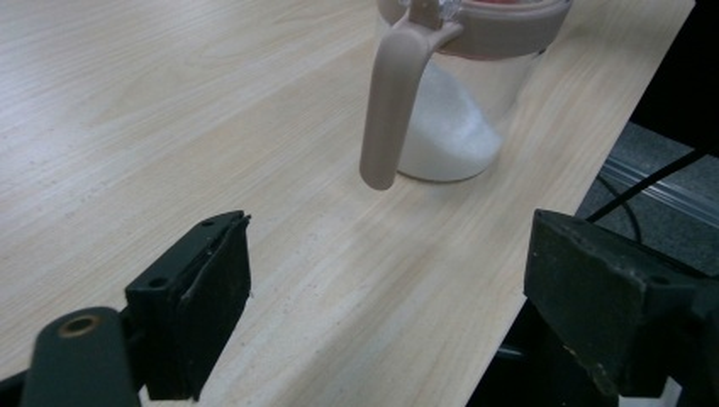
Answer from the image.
Q1. What's the distance from my viewpoint to point column 470, row 121?
A1. Roughly 17.3 cm from the viewpoint.

Q2. Depth reading at point column 658, row 299?
A2. 5.9 cm.

Q3. camera to point column 139, row 223 distance pls
A3. Roughly 17.5 cm from the viewpoint.

Q4. Are the camera and point column 173, row 117 more than 48 cm apart? Write 1 for yes and 0 for no.
A4. 0

Q5. Is point column 172, row 22 at a shallower depth than point column 672, row 153? Write 1 for yes and 0 for no.
A5. 1

Q6. Tell me the distance from the camera to point column 529, row 122.
A6. 24.1 cm or so.

Q7. How far apart, point to point, are point column 173, row 117 and point column 672, row 153?
A7. Around 136.9 cm, point to point.

